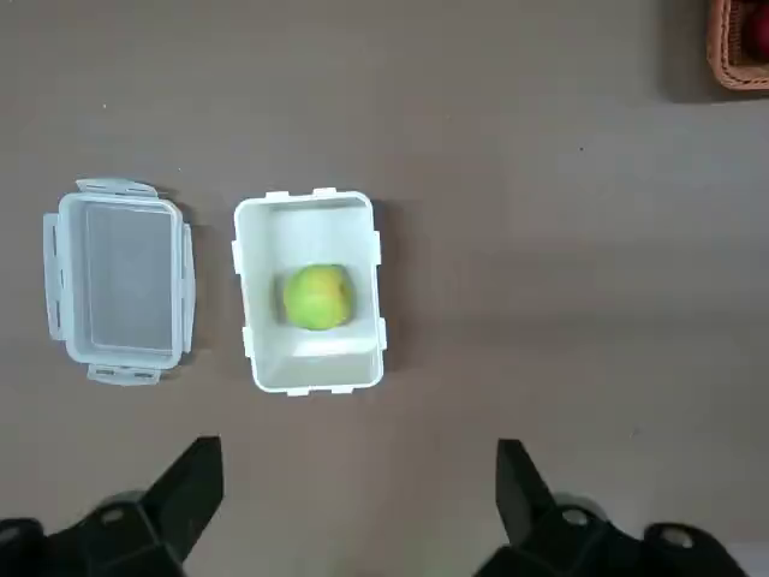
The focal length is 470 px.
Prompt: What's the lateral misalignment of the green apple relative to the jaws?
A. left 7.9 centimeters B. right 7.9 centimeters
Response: A.

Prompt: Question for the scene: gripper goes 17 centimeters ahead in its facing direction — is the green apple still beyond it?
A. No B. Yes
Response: B.

